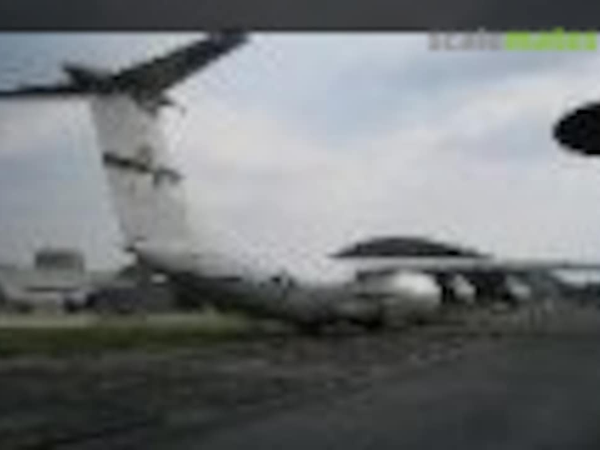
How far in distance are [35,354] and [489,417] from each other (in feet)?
68.0

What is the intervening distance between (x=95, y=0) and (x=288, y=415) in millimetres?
7134

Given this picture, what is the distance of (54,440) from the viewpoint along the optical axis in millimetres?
13216

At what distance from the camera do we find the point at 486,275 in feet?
236

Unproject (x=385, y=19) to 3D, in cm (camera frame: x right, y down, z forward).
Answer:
(103, -248, 1261)

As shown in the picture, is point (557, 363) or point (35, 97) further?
point (35, 97)

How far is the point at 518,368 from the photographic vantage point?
1088 inches

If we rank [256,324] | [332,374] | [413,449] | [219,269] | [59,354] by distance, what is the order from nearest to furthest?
1. [413,449]
2. [332,374]
3. [59,354]
4. [219,269]
5. [256,324]

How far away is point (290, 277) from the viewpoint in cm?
4278

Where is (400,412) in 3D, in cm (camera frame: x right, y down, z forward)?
(163, 302, 1688)

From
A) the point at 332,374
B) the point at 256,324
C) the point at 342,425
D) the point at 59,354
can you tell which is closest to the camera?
the point at 342,425

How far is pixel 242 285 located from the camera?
4142cm

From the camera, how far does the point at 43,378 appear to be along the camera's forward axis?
78.8 ft

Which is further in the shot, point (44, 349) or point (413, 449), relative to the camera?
point (44, 349)

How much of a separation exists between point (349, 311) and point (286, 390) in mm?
25237

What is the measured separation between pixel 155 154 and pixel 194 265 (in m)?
4.88

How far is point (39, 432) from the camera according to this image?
14.2 meters

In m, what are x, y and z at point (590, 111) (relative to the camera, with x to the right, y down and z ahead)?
(2.69, -1.05, 9.67)

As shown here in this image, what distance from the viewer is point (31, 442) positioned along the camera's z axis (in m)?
13.1

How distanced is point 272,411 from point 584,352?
20286 millimetres

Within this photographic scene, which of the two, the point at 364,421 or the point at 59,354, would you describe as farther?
the point at 59,354

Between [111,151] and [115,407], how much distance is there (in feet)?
78.8

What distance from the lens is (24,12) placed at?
42.7 feet
